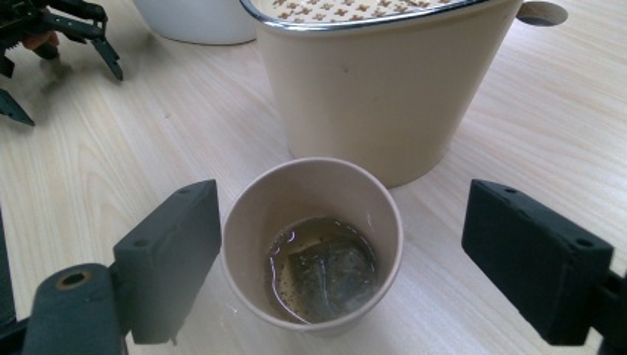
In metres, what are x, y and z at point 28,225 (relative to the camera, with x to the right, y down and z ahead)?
(-0.220, 0.037, 0.248)

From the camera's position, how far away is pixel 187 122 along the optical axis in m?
0.296

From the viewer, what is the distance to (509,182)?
224mm

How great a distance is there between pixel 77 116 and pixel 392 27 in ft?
1.088

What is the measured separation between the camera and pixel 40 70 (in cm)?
37.7

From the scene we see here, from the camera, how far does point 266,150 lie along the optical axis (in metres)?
0.265

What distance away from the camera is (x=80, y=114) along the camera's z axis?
321 mm

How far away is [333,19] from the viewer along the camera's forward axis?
17.1cm

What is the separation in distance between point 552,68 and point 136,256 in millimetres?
352

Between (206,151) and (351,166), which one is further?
(206,151)

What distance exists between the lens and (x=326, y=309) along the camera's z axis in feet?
0.506

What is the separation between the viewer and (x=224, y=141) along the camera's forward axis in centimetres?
27.7

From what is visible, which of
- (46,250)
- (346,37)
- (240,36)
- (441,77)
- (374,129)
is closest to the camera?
(346,37)

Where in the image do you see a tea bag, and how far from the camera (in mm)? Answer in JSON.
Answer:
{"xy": [326, 271], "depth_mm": 166}

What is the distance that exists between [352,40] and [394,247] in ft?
0.284

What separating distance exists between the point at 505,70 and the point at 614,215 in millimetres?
151

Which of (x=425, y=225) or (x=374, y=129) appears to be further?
(x=425, y=225)

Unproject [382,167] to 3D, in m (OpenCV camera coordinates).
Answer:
(0.046, -0.007, 0.211)
